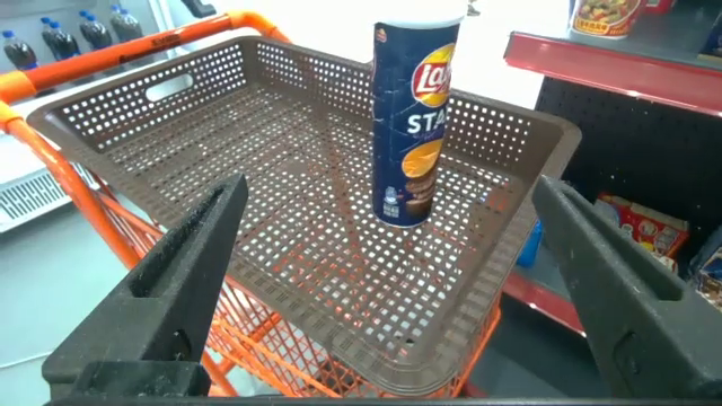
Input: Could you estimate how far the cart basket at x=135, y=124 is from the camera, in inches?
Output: 19.7 in
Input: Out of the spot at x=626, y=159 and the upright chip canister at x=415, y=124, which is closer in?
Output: the upright chip canister at x=415, y=124
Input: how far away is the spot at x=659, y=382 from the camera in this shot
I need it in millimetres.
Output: 75 mm
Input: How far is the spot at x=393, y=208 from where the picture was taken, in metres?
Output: 0.364 m
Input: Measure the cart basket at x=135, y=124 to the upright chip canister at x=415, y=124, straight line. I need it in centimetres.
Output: 40.5 cm
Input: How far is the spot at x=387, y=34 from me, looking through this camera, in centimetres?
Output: 25.9 cm
